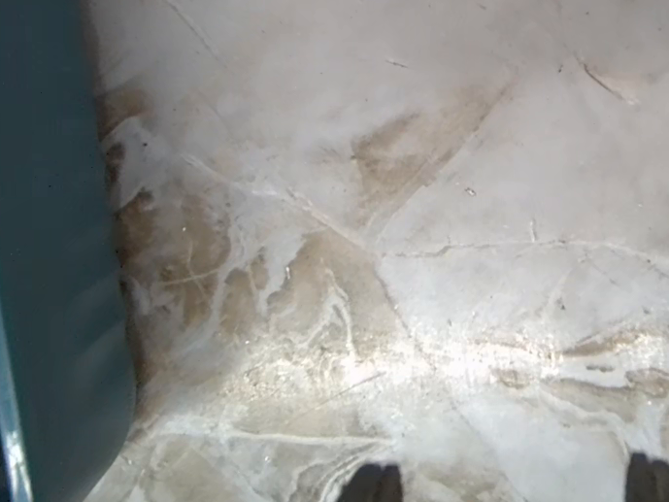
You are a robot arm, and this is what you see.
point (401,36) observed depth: 8.0 in.
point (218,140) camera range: 9.1 in.
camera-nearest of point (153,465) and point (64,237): Point (64,237).
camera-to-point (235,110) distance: 8.9 in.
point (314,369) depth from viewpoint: 9.6 in.
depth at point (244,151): 9.0 in.
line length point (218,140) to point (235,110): 0.4 in.
